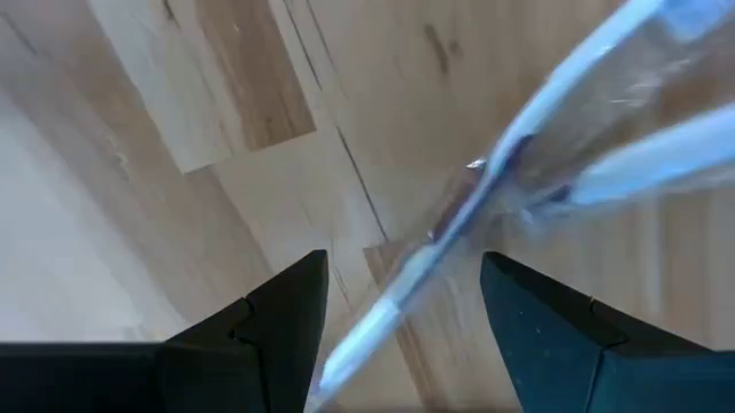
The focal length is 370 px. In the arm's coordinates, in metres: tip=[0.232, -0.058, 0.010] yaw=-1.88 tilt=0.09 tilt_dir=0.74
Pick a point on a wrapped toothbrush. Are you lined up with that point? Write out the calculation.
Wrapped toothbrush: at (482, 218)
Spot straight below the gripper: (404, 250)
Error right in the picture ≈ 0.025 m
Error up in the picture ≈ 0.012 m
Picture right, in the arm's axes = (cos(yaw), sin(yaw)) = (cos(-1.88), sin(-1.88)) = (-0.304, -0.953)
Picture up, in the arm's axes = (-sin(yaw), cos(yaw)) = (0.953, -0.304)
Move = error right · picture right + error up · picture up = 0.025 · (-0.304, -0.953) + 0.012 · (0.953, -0.304) = (0.004, -0.027) m
Goal = tip + move = (0.232, -0.058) + (0.004, -0.027) = (0.236, -0.085) m
Distance to move = √(0.004² + (-0.027)²) = 0.027 m
Lined up (within 0.02 m)? 0.027 ≥ 0.02, so no
